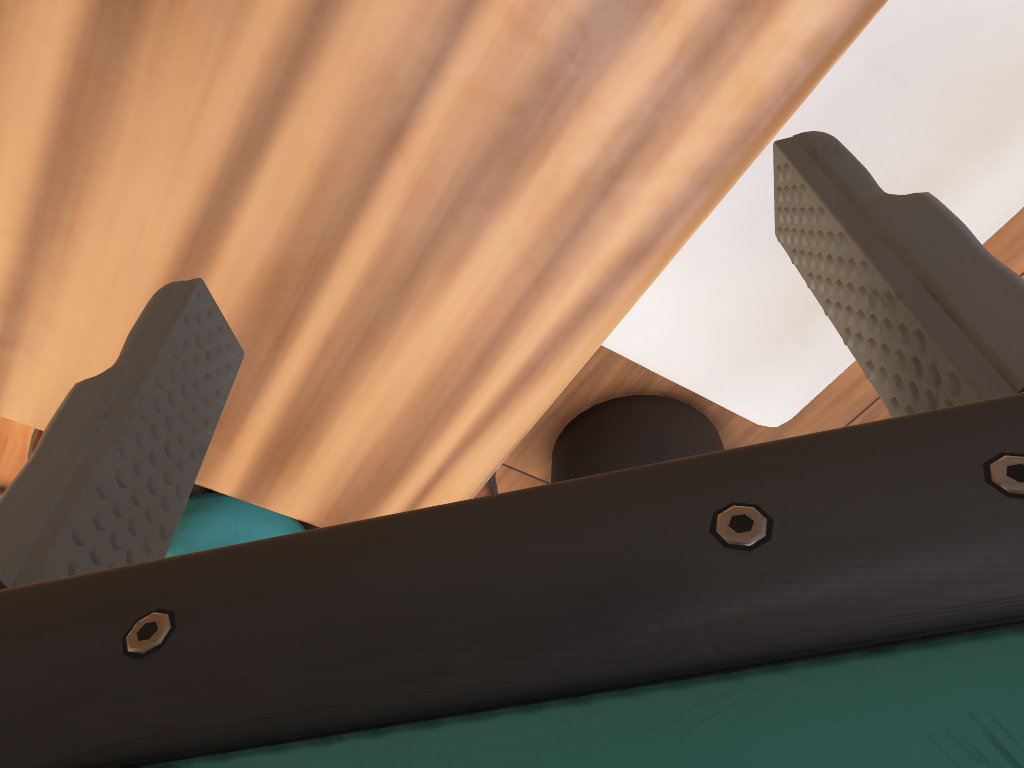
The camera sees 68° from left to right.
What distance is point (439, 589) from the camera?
62 mm

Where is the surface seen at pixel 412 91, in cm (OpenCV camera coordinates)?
(-4.6, -13.4, 35.0)

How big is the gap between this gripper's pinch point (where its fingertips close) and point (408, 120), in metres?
0.234

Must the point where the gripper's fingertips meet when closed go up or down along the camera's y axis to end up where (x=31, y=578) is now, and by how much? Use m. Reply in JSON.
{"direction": "down", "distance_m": 0.049}

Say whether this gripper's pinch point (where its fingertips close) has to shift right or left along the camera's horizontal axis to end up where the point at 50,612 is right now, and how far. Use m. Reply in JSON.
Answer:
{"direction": "left", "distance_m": 0.038}

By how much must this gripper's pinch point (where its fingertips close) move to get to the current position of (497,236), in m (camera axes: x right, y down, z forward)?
(-0.003, -0.051, 0.247)

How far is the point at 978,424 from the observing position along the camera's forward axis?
0.203 feet

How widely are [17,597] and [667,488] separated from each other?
2.44 inches

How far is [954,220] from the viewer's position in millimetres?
106

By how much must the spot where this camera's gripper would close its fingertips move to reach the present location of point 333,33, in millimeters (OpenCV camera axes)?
(-73, -128, 183)

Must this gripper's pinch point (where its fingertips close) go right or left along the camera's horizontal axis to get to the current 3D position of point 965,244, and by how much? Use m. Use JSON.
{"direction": "right", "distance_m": 0.065}

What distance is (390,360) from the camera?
445mm

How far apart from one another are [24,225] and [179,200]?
82mm

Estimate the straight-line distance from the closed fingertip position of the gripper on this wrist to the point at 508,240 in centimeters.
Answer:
25.3

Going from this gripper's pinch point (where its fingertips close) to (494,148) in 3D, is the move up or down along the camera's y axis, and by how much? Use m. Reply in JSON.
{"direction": "up", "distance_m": 0.088}

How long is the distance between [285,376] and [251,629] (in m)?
0.403

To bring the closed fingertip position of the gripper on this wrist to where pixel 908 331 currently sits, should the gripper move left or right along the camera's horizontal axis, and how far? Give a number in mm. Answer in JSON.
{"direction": "right", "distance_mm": 55}

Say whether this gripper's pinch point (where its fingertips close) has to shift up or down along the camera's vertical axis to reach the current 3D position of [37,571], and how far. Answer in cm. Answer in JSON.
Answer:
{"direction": "down", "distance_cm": 4.9}

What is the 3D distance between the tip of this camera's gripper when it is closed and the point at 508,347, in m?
0.292

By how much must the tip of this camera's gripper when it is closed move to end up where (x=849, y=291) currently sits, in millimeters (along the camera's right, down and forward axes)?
(55, 12, -38)
